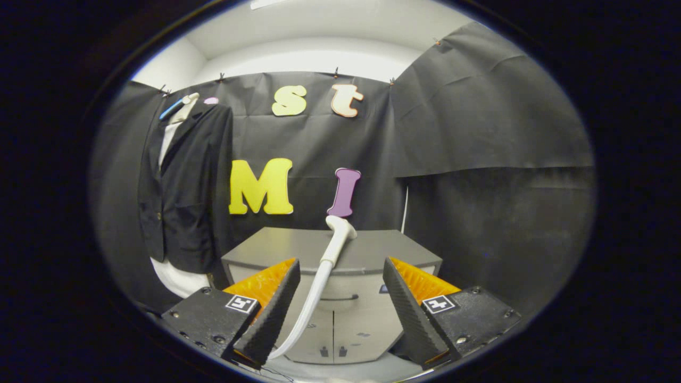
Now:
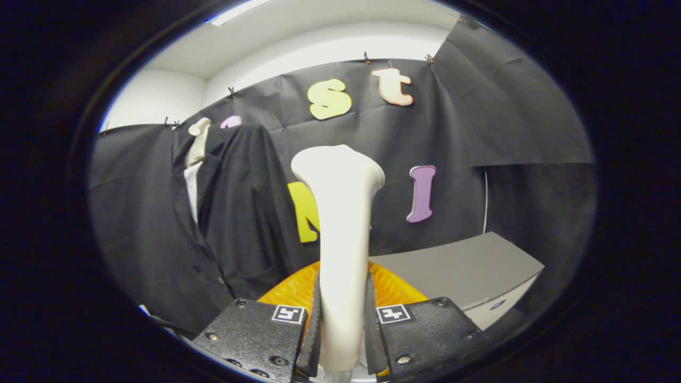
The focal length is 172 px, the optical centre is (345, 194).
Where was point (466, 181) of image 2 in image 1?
[388, 190]
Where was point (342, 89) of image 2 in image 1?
[303, 95]
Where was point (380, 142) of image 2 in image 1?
[317, 143]
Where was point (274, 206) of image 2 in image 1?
[218, 163]
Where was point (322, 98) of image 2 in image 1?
[284, 99]
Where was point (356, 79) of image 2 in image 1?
[318, 89]
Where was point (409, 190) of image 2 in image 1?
[332, 186]
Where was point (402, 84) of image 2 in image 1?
[353, 99]
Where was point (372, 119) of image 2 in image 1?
[316, 123]
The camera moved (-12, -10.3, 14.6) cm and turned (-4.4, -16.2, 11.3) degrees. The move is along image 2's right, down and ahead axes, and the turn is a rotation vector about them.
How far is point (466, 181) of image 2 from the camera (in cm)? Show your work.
In image 1: (388, 190)
Lens distortion: too large to triangulate
Depth by eye ≈ 64.5 cm
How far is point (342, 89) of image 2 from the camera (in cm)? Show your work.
In image 1: (303, 95)
Lens distortion: too large to triangulate
Depth by eye ≈ 66.1 cm
